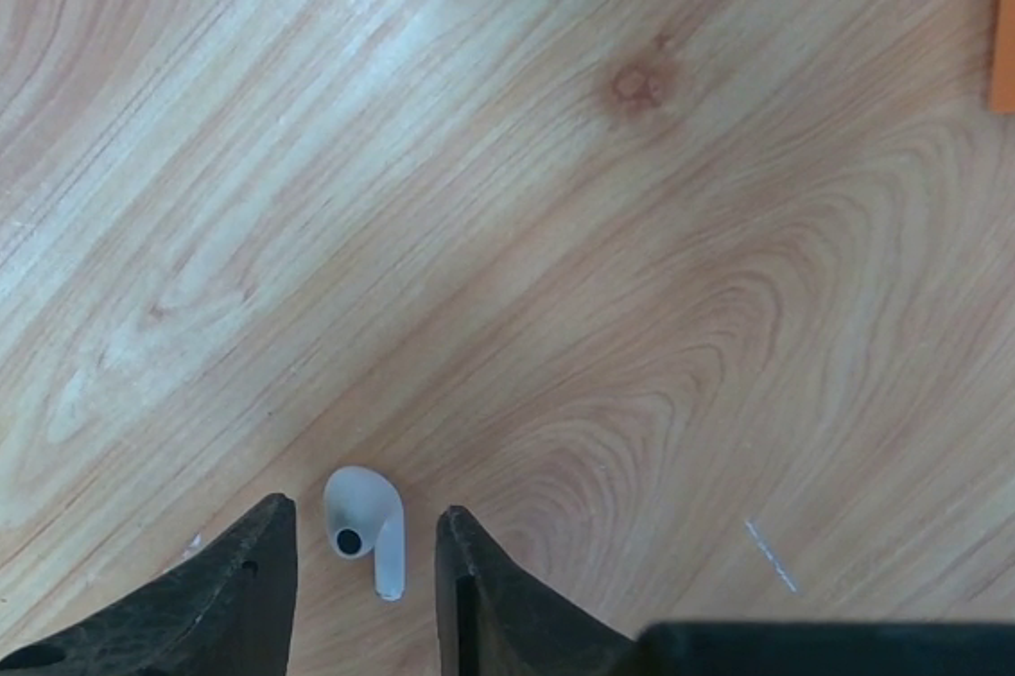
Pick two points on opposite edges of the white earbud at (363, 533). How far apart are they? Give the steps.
Physical span ≈ 1.6 cm
Opposite edges: (329, 533), (404, 533)
Apparent span = 404 − 329 = 75 px
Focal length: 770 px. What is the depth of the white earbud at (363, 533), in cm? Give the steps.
Depth = focal length × physical span ÷ apparent span = 770 × 1.6 ÷ 75 = 16.4 cm
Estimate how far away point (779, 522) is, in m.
0.169
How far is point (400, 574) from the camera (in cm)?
16.6
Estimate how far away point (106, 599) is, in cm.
16.8
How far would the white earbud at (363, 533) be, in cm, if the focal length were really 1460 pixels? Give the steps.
Depth = focal length × physical span ÷ apparent span = 1460 × 1.6 ÷ 75 = 31.1 cm
